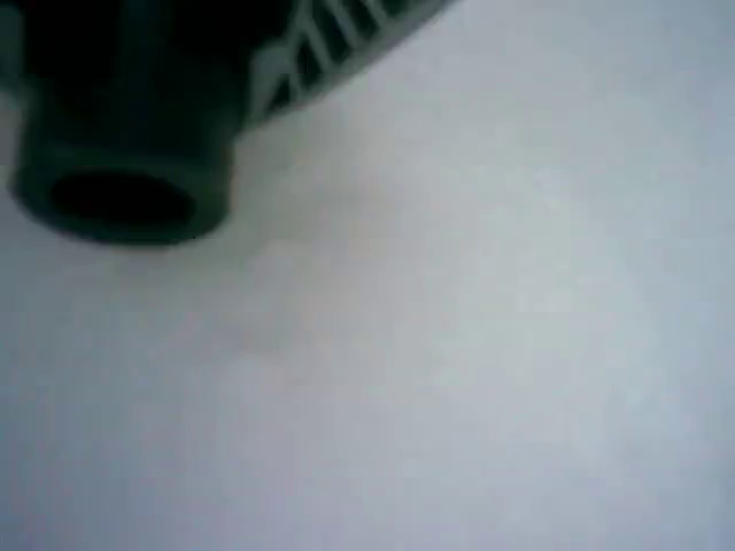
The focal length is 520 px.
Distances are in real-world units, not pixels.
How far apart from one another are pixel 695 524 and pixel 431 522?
90 millimetres

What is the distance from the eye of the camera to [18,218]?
0.13m

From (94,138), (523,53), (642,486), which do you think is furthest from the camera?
(642,486)

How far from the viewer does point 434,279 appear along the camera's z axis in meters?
0.14

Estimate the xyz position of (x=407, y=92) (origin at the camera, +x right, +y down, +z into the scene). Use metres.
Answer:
(0.011, -0.041, 0.123)

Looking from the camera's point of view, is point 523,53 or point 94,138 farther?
point 523,53

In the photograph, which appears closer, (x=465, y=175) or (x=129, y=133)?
(x=129, y=133)

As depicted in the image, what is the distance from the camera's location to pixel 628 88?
12.6 centimetres

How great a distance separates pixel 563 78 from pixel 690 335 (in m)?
0.08

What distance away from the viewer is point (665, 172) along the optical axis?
0.13 metres

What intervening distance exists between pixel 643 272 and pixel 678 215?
0.68 inches

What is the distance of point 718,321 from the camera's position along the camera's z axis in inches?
5.88

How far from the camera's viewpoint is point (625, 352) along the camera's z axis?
0.495ft

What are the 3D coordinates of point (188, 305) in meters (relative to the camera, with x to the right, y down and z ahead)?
(-0.046, 0.010, 0.139)

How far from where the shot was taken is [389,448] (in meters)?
0.16

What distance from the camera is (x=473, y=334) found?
14.7 cm

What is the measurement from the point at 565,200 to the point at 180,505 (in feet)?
0.47
